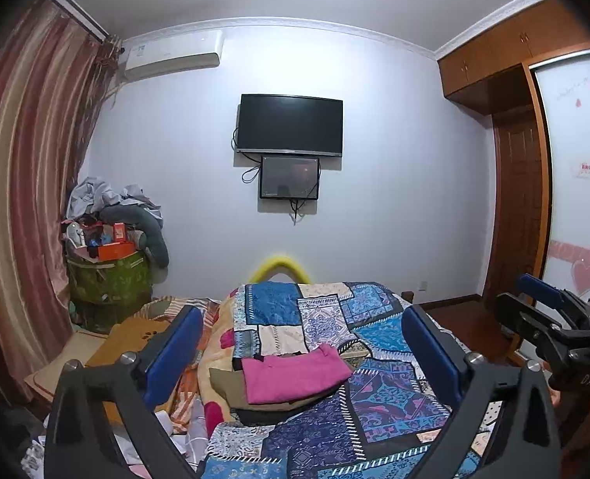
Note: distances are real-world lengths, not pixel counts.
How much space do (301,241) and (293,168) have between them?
1.724 feet

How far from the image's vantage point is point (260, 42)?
1438mm

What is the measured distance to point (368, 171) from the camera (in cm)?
171.3

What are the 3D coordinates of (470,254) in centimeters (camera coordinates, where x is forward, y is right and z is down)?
(197.9, 180.6, 15.1)

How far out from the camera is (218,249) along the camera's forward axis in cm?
168.8

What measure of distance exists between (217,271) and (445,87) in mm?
2622

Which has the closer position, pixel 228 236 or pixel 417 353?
pixel 417 353

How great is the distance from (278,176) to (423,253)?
4.571ft

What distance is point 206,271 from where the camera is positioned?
5.584 feet

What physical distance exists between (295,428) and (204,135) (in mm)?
1759

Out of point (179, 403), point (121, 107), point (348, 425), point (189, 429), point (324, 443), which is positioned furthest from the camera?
point (121, 107)

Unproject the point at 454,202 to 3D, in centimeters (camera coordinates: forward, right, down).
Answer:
(185.2, 148.4, -34.8)

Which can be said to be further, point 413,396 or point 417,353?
point 413,396

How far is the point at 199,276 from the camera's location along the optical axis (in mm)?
1702

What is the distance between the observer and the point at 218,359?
643 mm

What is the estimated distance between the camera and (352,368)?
21.01 inches

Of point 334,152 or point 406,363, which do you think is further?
point 334,152

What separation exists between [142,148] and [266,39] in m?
1.327

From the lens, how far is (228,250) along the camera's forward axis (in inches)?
66.86

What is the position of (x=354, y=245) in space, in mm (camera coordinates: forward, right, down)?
(1798, 458, 43)

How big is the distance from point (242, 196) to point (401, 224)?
1.259 meters

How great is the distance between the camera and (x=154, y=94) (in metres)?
1.426

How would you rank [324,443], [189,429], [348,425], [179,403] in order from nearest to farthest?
[324,443], [348,425], [189,429], [179,403]
